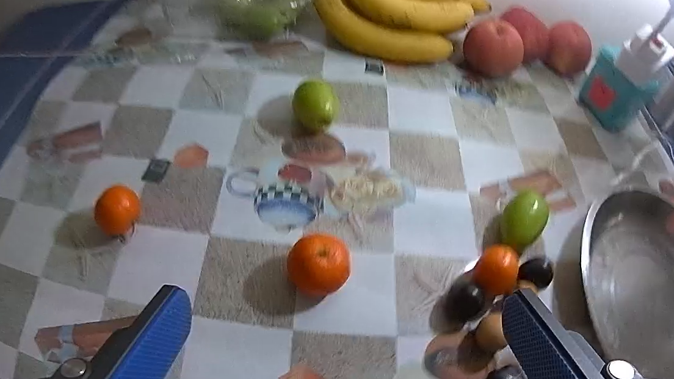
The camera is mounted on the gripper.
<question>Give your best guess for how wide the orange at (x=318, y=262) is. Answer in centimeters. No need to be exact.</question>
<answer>about 4 centimetres</answer>
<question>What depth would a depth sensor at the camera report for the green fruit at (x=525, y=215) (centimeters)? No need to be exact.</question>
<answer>about 26 centimetres</answer>
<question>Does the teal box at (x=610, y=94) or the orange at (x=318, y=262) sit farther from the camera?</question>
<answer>the teal box</answer>
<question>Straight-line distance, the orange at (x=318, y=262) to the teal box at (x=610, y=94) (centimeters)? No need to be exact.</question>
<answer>about 41 centimetres</answer>
